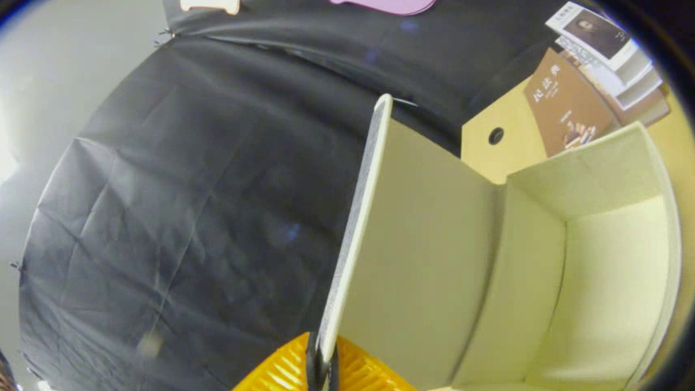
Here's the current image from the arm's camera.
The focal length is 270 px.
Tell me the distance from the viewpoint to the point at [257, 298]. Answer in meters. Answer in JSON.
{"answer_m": 0.649}
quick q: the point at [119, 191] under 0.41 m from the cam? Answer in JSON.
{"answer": false}
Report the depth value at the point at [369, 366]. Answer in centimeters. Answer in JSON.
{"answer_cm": 9.1}
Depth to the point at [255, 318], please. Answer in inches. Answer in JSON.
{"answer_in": 24.7}
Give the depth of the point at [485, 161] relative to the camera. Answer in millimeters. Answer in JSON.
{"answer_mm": 634}
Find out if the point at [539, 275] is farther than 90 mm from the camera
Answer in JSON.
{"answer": true}
